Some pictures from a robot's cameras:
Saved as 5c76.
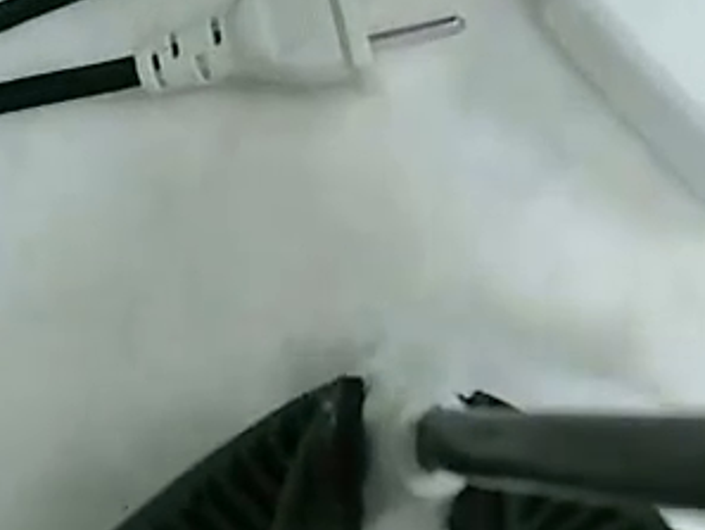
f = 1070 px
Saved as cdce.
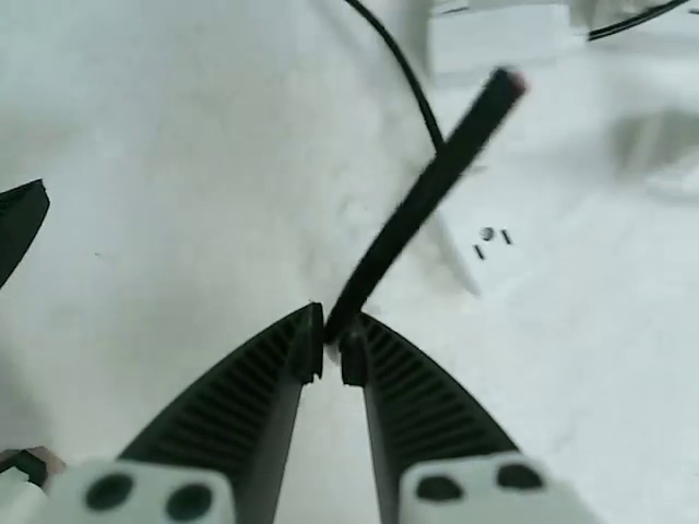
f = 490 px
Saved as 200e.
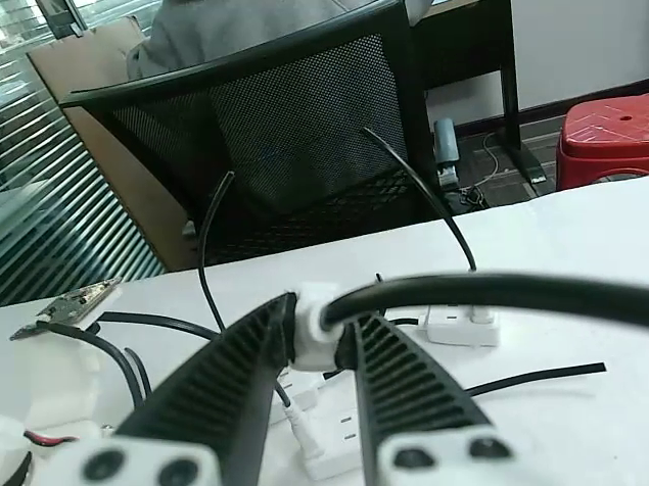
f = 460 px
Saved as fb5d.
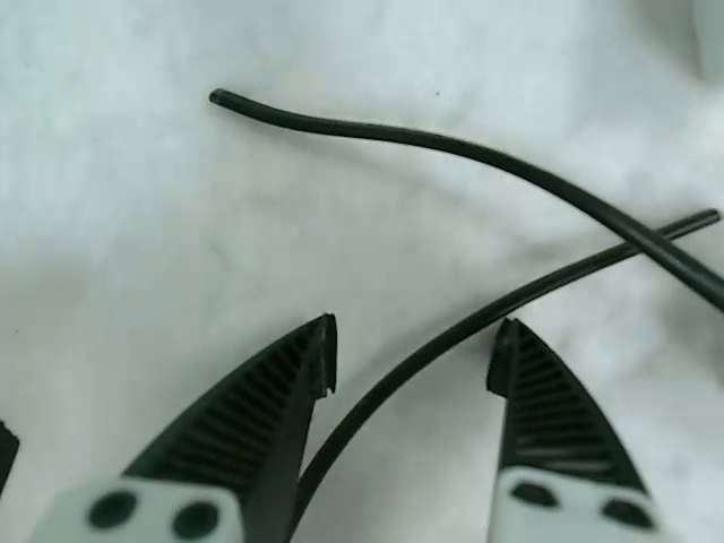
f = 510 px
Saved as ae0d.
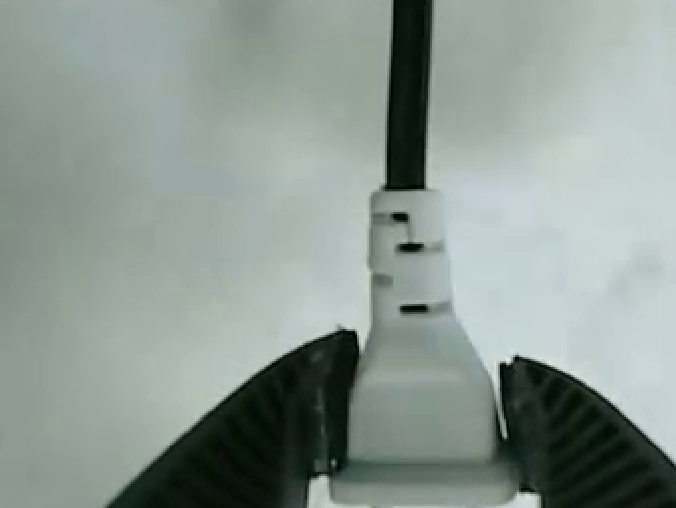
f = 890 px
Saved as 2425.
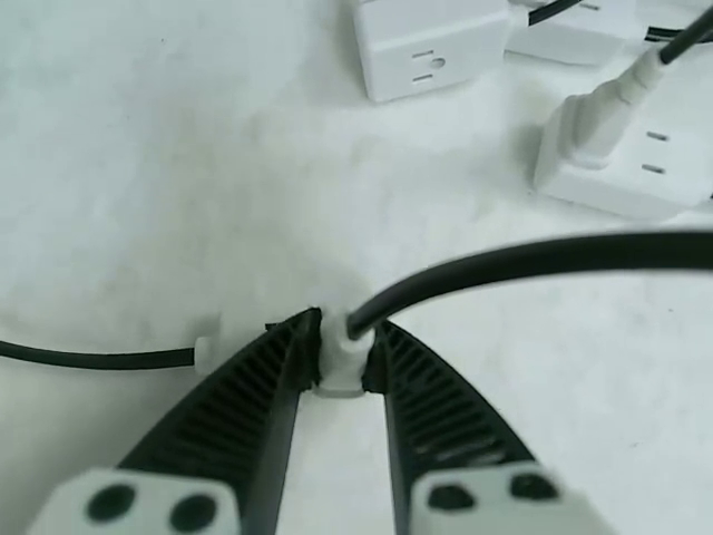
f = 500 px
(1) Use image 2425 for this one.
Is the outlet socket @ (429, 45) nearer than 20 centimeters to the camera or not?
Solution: yes
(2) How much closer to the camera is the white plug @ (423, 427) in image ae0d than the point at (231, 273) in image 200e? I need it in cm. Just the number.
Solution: 36.9
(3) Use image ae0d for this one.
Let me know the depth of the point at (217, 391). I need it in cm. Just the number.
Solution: 17.1
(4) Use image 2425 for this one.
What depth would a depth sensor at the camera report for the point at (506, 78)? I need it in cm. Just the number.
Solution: 19.0
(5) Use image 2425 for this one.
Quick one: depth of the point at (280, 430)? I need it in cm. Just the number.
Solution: 10.2
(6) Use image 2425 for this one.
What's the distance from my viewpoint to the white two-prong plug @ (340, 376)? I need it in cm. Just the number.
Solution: 13.0
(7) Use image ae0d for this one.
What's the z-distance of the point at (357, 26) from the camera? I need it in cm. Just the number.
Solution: 14.0
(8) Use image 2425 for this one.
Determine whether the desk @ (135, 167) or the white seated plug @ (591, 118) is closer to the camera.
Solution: white seated plug
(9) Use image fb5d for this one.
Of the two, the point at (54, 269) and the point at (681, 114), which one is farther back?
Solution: point at (54, 269)
